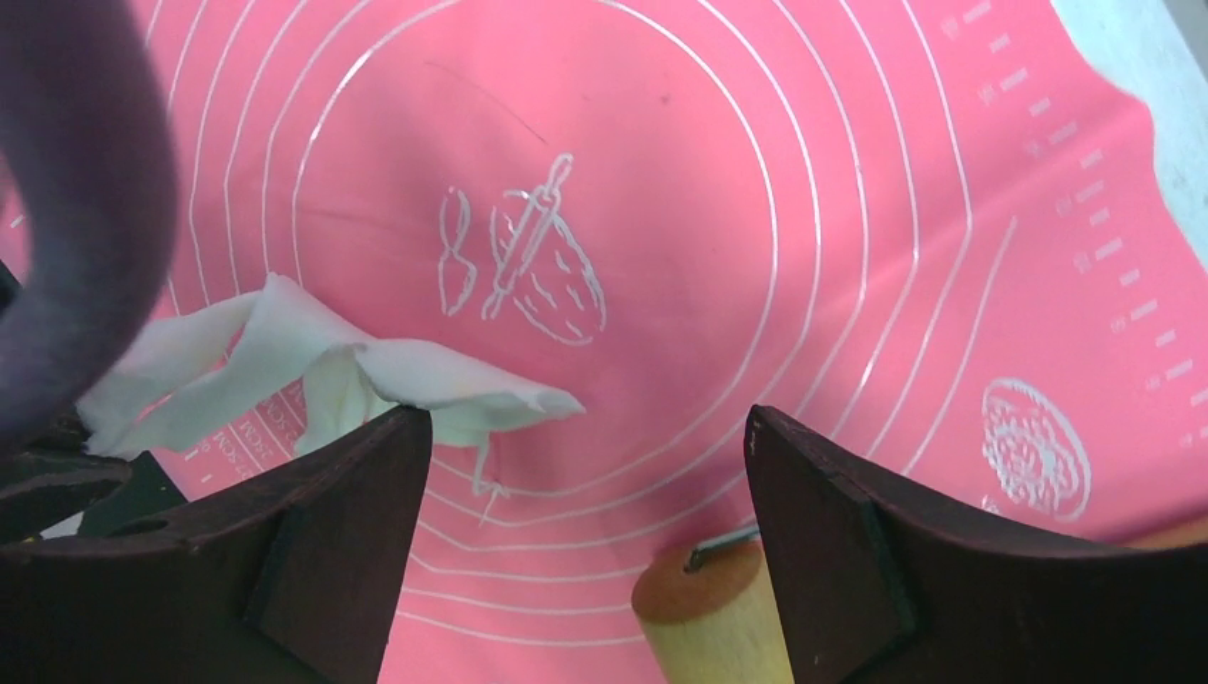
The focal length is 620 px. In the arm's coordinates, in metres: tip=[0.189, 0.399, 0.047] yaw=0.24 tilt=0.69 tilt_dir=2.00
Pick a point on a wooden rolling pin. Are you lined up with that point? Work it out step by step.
Wooden rolling pin: pixel (707, 613)
Going straight down, the gripper lands at: (607, 377)
Offset right in the picture ≈ 0.031 m
Offset up in the picture ≈ -0.051 m
Picture right, in the arm's axes = (cos(yaw), sin(yaw)) = (cos(0.24), sin(0.24)) = (0.971, 0.238)
Picture up, in the arm's axes = (-sin(yaw), cos(yaw)) = (-0.238, 0.971)
Move = offset right × picture right + offset up × picture up = 0.031 × (0.971, 0.238) + (-0.051) × (-0.238, 0.971) = (0.042, -0.042) m
Goal = tip + move = (0.189, 0.399) + (0.042, -0.042) = (0.231, 0.357) m
Distance to move = √(0.042² + (-0.042)²) = 0.059 m
Lined up (within 0.02 m)? 0.059 ≥ 0.02, so no
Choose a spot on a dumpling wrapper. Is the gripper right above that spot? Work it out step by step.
Dumpling wrapper: pixel (366, 374)
Going straight down, the gripper lands at: (607, 377)
Offset right in the picture ≈ -0.051 m
Offset up in the picture ≈ 0.010 m
Picture right, in the arm's axes = (cos(yaw), sin(yaw)) = (cos(0.24), sin(0.24)) = (0.971, 0.238)
Picture up, in the arm's axes = (-sin(yaw), cos(yaw)) = (-0.238, 0.971)
Move = offset right × picture right + offset up × picture up = -0.051 × (0.971, 0.238) + 0.010 × (-0.238, 0.971) = (-0.052, -0.002) m
Goal = tip + move = (0.189, 0.399) + (-0.052, -0.002) = (0.137, 0.397) m
Distance to move = √((-0.052)² + (-0.002)²) = 0.052 m
Lined up (within 0.02 m)? 0.052 ≥ 0.02, so no
